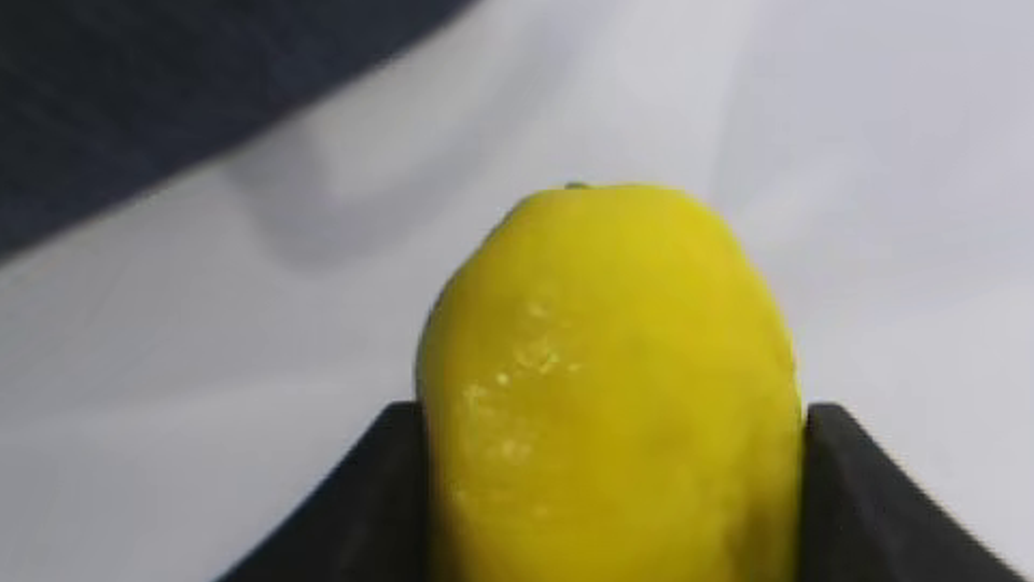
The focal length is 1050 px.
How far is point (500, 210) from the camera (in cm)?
20.9
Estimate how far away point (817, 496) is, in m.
0.102
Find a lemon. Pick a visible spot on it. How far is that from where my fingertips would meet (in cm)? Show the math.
Where the fingertips would meet: pixel (611, 475), depth ≈ 12.1 cm
Lemon: pixel (608, 391), depth ≈ 10.3 cm
Ahead = object depth - fingertip depth = 10.3 - 12.1 = -1.8 cm
Right of the fingertips ≈ 0.0 cm
Down from the fingertips ≈ -1.2 cm
Total distance = √(ahead² + right² + down²) = √((-1.8)² + 0.0² + (-1.2)²) = 2.2 cm
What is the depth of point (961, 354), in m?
0.196
